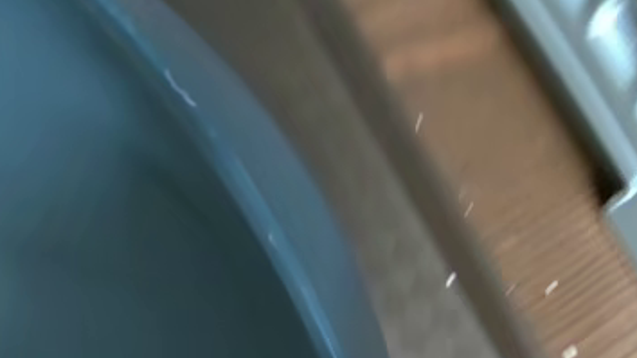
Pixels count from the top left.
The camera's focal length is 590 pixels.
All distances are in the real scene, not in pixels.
distance the spot at 430,205 to the spot at 589,90 ... 87 mm
distance the spot at 533,20 to the spot at 486,27 ... 36 mm
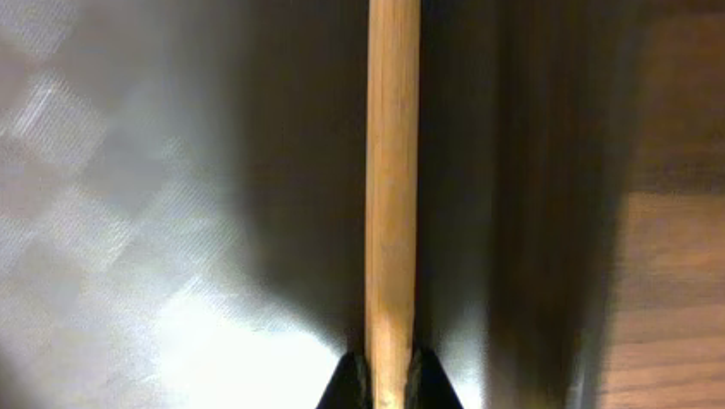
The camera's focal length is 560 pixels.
distance the spot at 617,170 to the chopstick located at 394,112 ... 36 mm
distance the spot at 377,48 to the spot at 73,200 ... 55 mm
